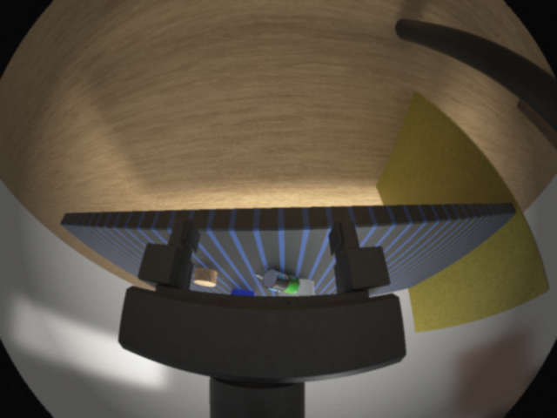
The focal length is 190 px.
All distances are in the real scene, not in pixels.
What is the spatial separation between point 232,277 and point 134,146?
2.888 feet

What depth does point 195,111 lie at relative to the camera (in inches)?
25.48

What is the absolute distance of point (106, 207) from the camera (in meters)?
1.15

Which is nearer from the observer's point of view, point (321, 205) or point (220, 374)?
point (220, 374)

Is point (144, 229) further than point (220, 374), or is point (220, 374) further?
point (144, 229)

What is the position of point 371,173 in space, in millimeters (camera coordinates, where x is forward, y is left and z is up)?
(931, -498, 189)

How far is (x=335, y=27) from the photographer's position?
0.39 metres

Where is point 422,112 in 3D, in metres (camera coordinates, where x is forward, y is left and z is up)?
(0.520, -0.554, 0.370)

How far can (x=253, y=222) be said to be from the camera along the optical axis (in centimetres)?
20.1

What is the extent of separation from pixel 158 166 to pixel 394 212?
1.05 m

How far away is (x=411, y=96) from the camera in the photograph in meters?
0.55

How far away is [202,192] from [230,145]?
38.2 cm

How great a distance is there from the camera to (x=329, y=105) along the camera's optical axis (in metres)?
0.64

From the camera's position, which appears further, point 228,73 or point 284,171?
point 284,171

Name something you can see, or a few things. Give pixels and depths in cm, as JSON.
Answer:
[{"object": "cylinder", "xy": [205, 277], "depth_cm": 29.5}, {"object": "battery", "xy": [280, 281], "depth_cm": 28.3}]

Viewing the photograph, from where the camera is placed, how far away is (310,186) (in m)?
1.02

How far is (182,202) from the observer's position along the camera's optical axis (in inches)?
44.12

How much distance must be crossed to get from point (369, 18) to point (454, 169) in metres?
0.56
